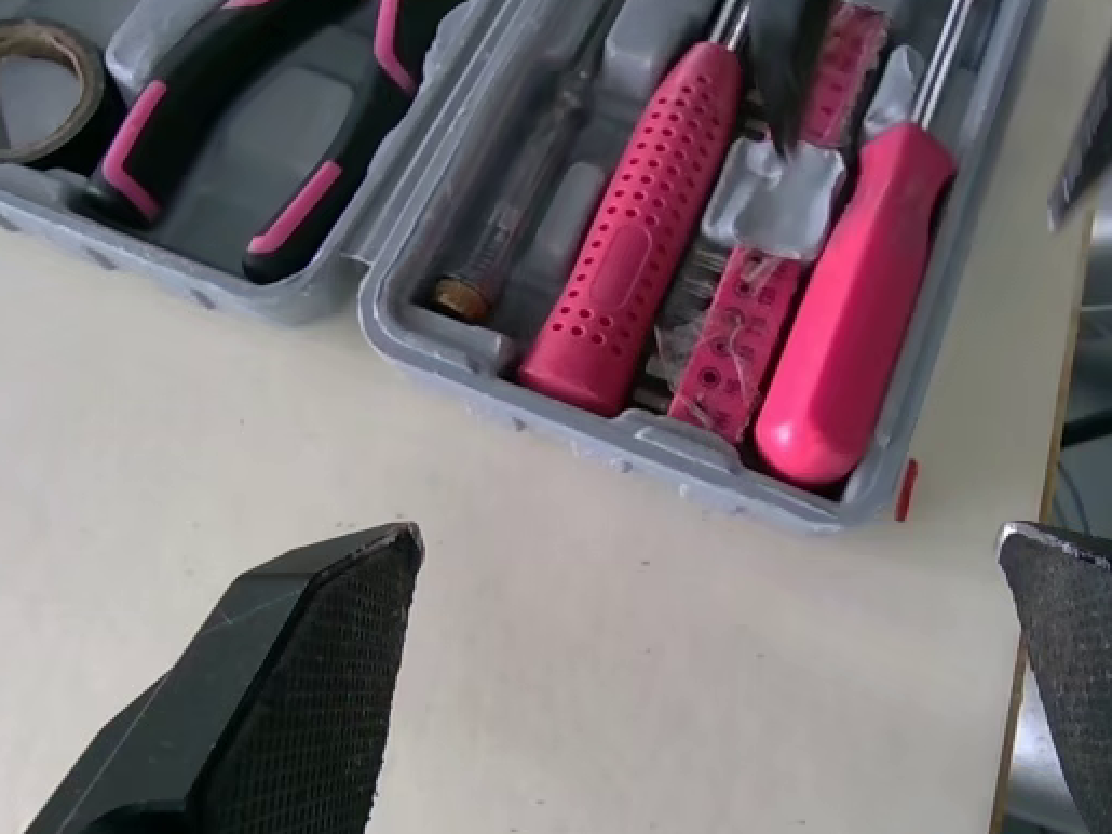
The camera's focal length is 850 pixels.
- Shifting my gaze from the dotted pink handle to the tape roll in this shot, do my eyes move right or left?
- left
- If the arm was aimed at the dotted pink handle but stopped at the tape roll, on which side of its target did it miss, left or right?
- left
